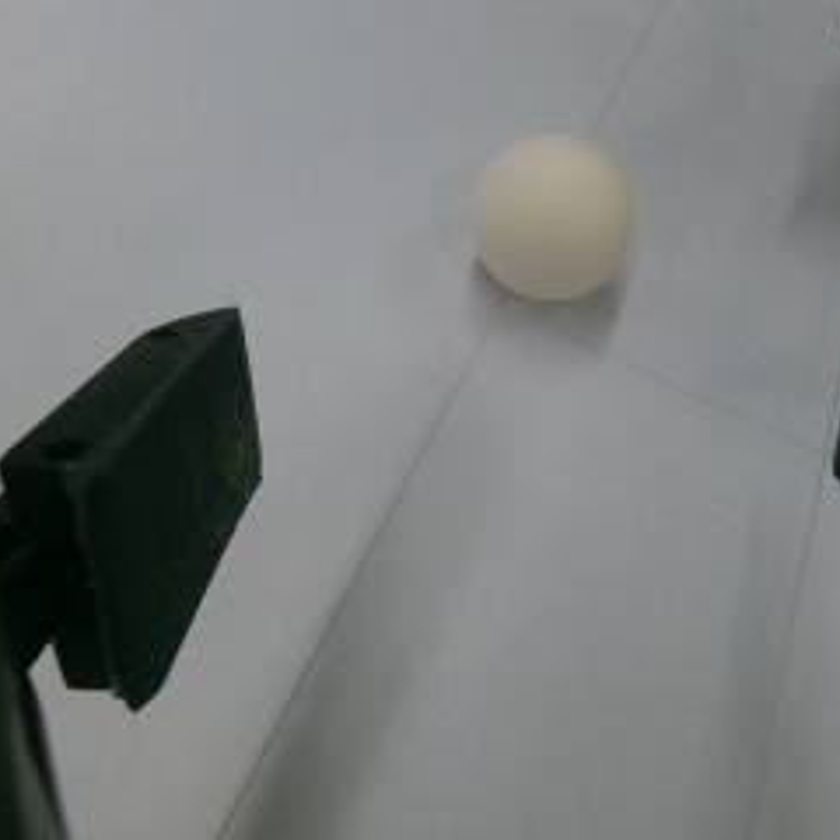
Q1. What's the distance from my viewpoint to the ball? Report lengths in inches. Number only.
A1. 6.7

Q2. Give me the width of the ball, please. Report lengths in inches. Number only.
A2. 1.5

